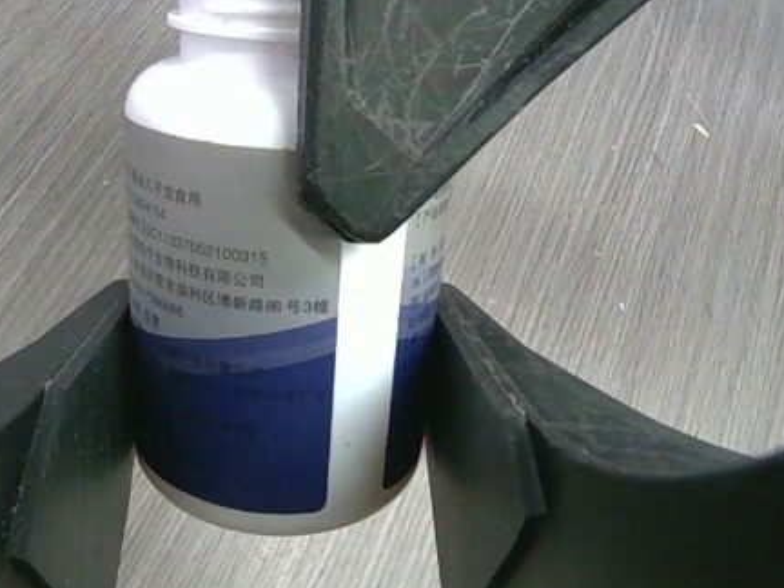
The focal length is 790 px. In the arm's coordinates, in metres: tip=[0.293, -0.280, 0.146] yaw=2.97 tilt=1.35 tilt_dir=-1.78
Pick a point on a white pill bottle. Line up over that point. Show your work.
White pill bottle: at (284, 314)
Where the gripper would land: (275, 300)
Error right in the picture ≈ -0.005 m
Error up in the picture ≈ -0.017 m
Picture right, in the arm's axes = (cos(yaw), sin(yaw)) = (cos(2.97), sin(2.97)) = (-0.985, 0.171)
Picture up, in the arm's axes = (-sin(yaw), cos(yaw)) = (-0.171, -0.985)
Move = error right × picture right + error up × picture up = -0.005 × (-0.985, 0.171) + (-0.017) × (-0.171, -0.985) = (0.008, 0.016) m
New position = tip + move = (0.293, -0.280) + (0.008, 0.016) = (0.301, -0.264) m
Length of the move = √(0.008² + 0.016²) = 0.018 m
Lined up before the move (within 0.02 m)? 0.018 < 0.02, so yes
